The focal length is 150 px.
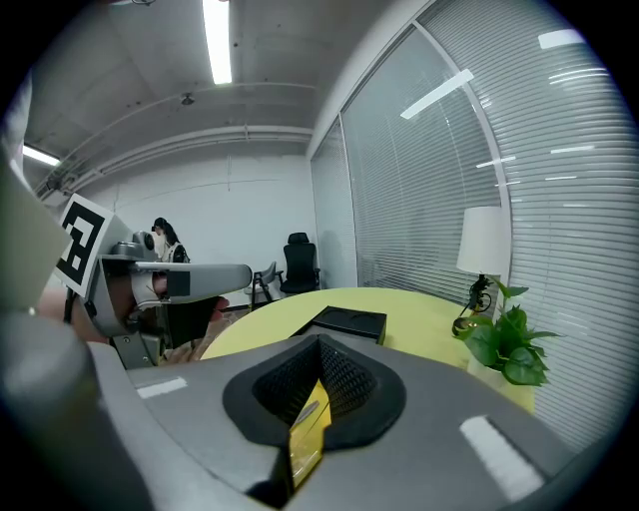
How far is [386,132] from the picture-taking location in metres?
0.797

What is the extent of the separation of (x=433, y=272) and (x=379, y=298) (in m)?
0.326

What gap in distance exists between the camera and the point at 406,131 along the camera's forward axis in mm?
662

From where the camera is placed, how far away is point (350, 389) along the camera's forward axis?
6.1 cm

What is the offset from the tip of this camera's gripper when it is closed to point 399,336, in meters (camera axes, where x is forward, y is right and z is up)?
(0.303, 0.259, -0.197)

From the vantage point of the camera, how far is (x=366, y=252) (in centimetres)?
124.2

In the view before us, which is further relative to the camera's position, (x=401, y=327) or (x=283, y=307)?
(x=283, y=307)

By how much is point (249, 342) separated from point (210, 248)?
7.725ft

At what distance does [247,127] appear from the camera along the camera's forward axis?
160.1cm

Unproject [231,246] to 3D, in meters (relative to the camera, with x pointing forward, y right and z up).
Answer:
(2.241, -1.433, 0.185)

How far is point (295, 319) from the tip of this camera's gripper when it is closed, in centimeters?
53.3

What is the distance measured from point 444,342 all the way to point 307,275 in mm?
2126

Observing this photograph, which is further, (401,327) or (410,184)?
(410,184)

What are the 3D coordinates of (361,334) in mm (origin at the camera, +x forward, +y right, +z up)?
(356, 109, -199)

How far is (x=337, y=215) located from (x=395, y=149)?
3.039 ft

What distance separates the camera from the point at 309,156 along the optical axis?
7.389 feet

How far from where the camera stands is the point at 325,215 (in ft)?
6.392

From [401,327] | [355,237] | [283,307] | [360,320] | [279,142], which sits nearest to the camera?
[360,320]

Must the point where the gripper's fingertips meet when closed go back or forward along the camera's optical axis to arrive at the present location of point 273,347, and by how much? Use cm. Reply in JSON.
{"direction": "back", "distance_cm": 2.5}

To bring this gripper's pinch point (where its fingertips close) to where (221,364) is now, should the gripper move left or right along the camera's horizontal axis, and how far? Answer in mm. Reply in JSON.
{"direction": "left", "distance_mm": 41}

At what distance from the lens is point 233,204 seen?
2.190 meters

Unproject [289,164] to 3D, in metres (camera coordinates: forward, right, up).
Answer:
(2.348, -0.529, 1.619)

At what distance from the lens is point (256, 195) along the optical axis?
226.9 centimetres

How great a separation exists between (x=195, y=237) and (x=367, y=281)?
8.714 feet

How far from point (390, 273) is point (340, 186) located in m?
1.025

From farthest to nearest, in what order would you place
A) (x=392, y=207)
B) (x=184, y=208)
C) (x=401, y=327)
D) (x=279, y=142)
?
(x=279, y=142) > (x=184, y=208) > (x=392, y=207) > (x=401, y=327)

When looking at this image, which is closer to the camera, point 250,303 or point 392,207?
point 392,207
